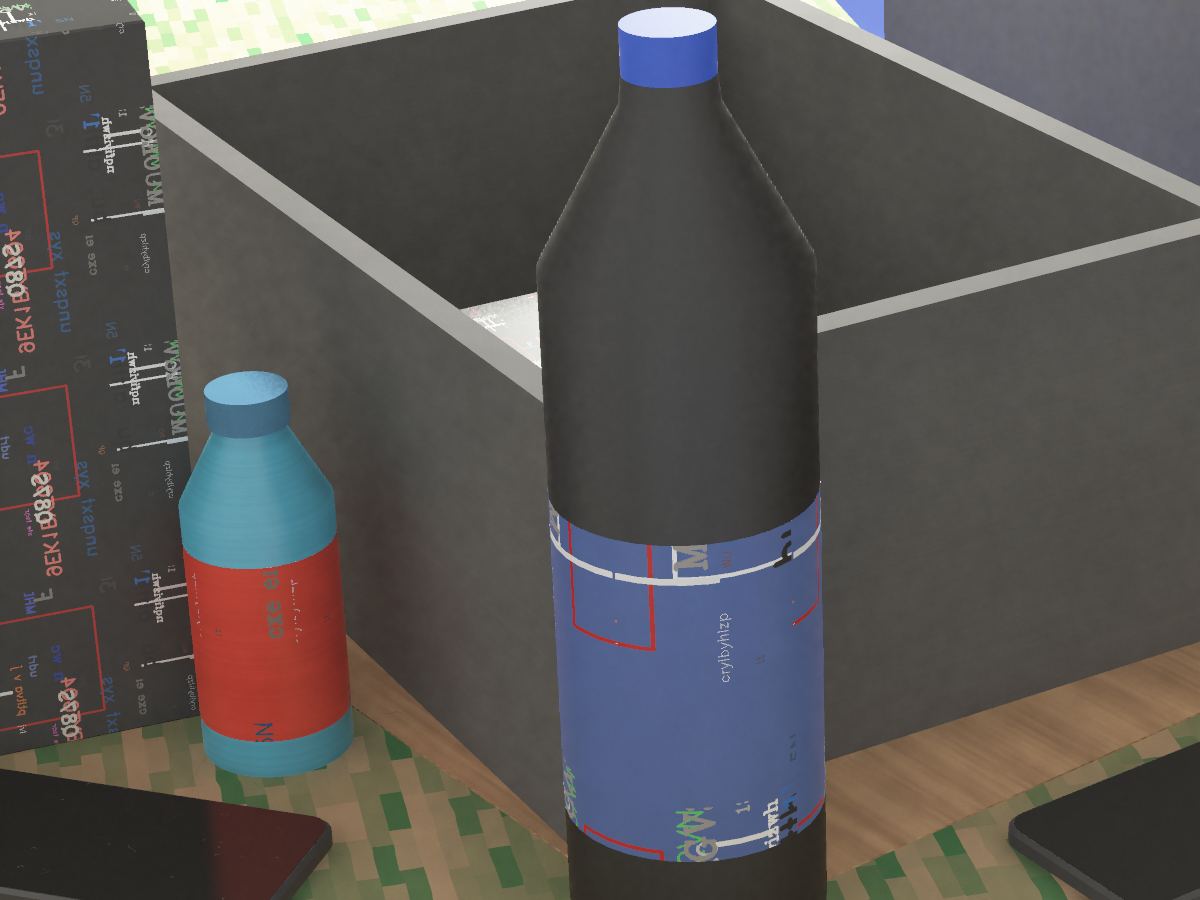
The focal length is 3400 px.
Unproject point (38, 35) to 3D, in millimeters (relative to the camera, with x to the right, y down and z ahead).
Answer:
(-193, -143, 1171)

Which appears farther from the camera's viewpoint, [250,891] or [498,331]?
[498,331]

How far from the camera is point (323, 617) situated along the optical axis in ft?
4.05

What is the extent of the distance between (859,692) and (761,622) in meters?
0.17

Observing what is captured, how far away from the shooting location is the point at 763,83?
1.54m

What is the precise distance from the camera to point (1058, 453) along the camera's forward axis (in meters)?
1.24

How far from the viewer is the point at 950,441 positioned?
1.22 m

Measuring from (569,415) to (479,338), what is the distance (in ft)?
0.41

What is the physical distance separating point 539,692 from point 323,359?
0.18m

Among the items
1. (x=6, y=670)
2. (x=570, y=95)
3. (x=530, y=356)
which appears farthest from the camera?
(x=570, y=95)

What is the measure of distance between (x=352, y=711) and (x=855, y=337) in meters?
0.26

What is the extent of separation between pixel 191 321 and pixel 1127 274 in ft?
1.35

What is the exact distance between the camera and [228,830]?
3.942 ft

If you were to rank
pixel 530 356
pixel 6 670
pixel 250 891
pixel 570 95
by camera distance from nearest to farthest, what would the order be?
pixel 250 891
pixel 6 670
pixel 530 356
pixel 570 95

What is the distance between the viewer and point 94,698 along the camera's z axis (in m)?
1.28

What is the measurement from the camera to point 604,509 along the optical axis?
3.489ft

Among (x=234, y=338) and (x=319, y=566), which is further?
(x=234, y=338)

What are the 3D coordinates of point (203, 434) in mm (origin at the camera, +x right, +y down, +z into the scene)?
(-169, -7, 1447)

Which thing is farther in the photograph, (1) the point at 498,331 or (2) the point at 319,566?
(1) the point at 498,331

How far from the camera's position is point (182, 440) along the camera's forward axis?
1247 mm

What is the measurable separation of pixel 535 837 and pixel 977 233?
0.35 m

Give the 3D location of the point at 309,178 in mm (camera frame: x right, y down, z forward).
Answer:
(-128, -119, 1497)

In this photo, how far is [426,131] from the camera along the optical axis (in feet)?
4.98
